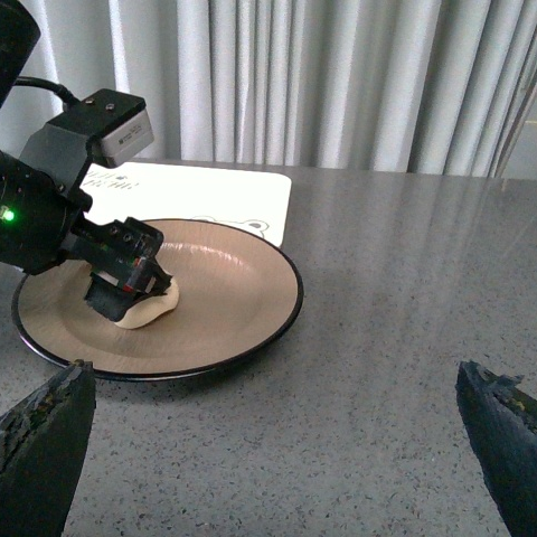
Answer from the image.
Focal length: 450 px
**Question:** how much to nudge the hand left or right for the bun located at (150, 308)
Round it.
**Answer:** left by 7 centimetres

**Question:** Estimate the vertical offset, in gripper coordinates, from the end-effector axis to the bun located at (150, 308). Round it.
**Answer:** down by 12 centimetres

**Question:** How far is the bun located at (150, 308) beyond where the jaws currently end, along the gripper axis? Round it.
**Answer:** 20 centimetres

